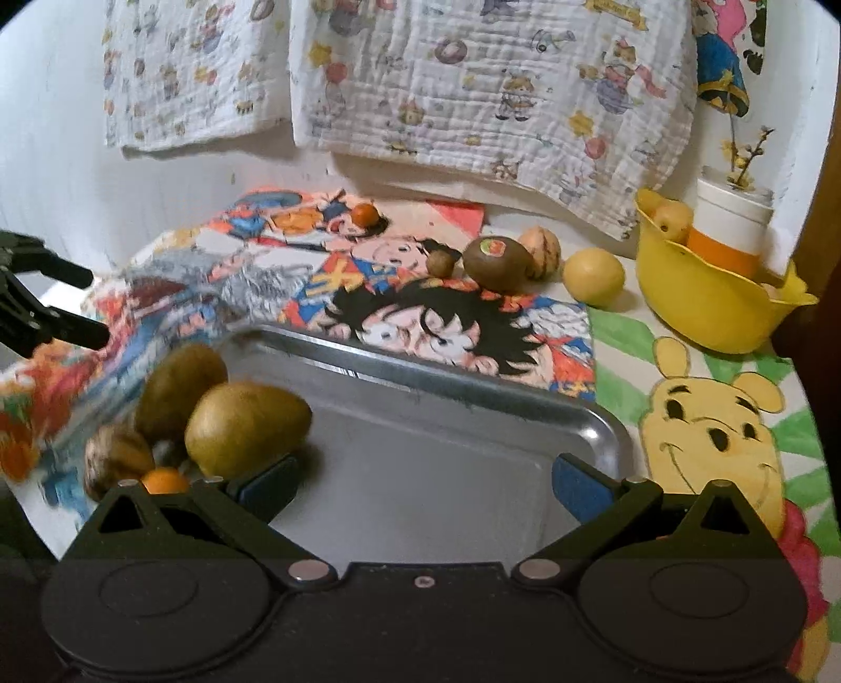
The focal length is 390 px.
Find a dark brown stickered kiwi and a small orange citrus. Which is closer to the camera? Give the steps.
Dark brown stickered kiwi: pixel (497, 260), depth ≈ 33.9 cm
Small orange citrus: pixel (163, 481), depth ≈ 16.4 cm
Comparison: 16.4 < 33.9
Closer to the camera: small orange citrus
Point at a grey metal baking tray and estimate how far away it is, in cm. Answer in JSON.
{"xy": [421, 384], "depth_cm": 26.3}
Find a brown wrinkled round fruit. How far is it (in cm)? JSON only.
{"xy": [116, 460], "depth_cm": 15.6}
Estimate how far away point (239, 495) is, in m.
0.09
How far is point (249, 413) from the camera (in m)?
0.18
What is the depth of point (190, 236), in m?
0.41
